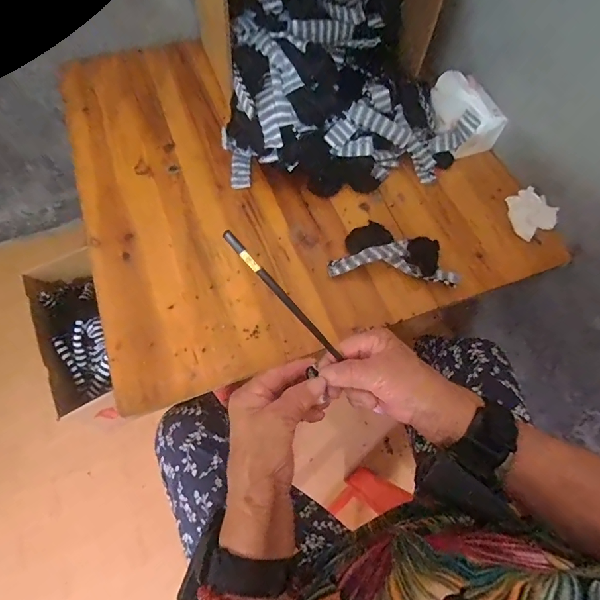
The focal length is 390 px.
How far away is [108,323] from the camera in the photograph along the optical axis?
1.836 ft

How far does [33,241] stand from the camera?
3.577 feet

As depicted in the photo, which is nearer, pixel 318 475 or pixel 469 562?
pixel 469 562

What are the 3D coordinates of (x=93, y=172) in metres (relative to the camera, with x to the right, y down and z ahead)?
(-0.359, -0.221, 0.670)

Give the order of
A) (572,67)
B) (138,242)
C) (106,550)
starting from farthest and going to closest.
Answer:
(106,550), (138,242), (572,67)

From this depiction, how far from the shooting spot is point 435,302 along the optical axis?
0.598 meters

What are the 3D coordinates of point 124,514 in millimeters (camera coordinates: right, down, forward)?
(-397, 487, 877)

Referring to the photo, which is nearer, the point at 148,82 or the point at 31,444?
the point at 148,82

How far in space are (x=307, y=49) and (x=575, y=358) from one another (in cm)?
71.8

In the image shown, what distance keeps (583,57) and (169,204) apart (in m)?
0.595

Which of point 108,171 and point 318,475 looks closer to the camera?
point 108,171

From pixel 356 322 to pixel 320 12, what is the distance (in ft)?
1.770

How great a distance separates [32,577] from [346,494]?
0.673 meters

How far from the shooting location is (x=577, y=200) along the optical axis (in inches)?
23.46

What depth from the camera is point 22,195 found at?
100.7cm

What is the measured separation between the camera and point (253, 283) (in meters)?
0.601

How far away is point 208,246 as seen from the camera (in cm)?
62.5

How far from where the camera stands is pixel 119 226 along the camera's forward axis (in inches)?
24.82

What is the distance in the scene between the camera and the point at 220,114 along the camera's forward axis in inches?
29.54

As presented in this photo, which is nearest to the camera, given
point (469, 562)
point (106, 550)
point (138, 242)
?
point (469, 562)

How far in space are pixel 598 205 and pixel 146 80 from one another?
32.71 inches

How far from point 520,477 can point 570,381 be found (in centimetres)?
54.2

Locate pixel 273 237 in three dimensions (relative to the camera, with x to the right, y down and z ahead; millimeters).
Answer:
(-43, -104, 642)
